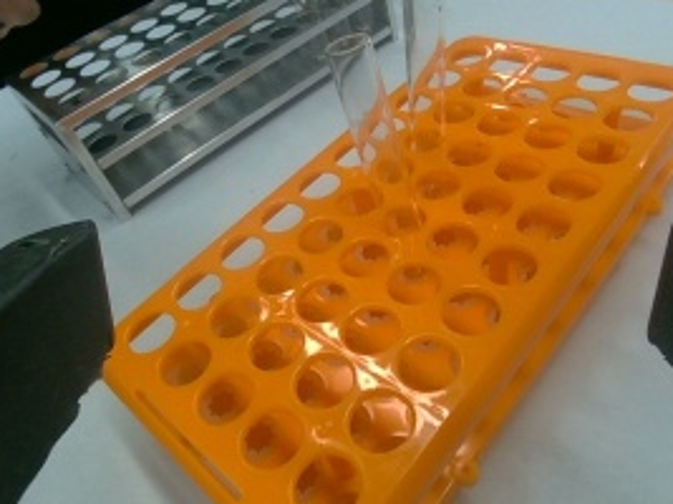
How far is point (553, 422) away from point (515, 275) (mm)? ~53 millimeters
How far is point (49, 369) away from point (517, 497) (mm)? ~155 millimeters
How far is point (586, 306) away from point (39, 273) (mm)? ~187 millimeters
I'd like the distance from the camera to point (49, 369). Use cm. ~7.2 centimeters
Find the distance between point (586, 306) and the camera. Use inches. ~8.0 inches
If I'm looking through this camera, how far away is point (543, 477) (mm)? ~179 millimeters
